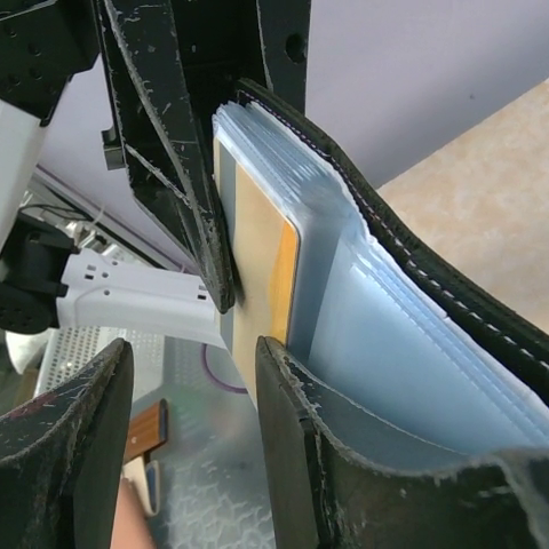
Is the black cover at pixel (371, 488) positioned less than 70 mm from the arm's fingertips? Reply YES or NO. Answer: NO
